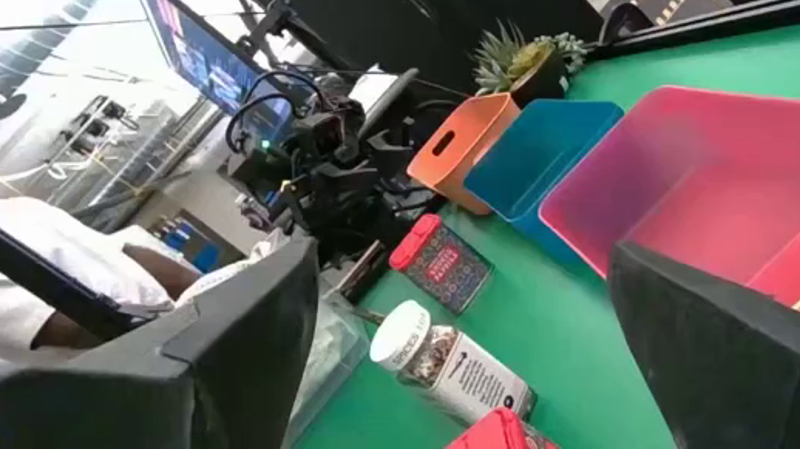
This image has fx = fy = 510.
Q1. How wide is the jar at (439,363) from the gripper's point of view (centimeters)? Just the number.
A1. 4

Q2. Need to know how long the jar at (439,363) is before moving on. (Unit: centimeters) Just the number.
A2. 11

